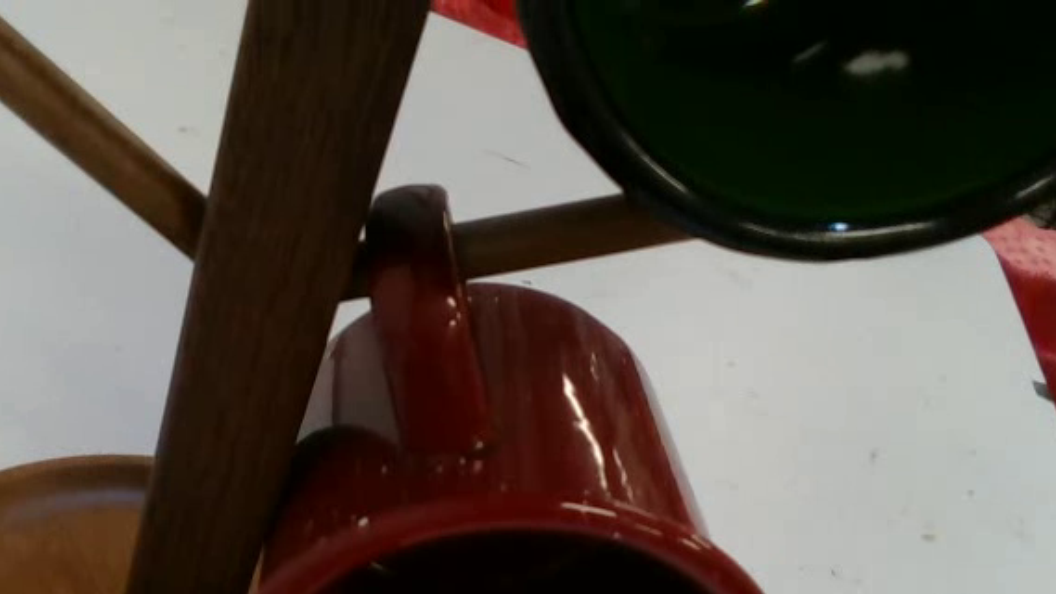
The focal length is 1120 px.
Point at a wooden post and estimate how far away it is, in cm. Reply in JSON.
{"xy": [320, 65], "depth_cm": 15.6}
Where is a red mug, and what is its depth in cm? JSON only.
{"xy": [485, 463], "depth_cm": 18.1}
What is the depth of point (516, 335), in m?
0.215
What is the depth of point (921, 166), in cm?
13.9
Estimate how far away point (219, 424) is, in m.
0.195
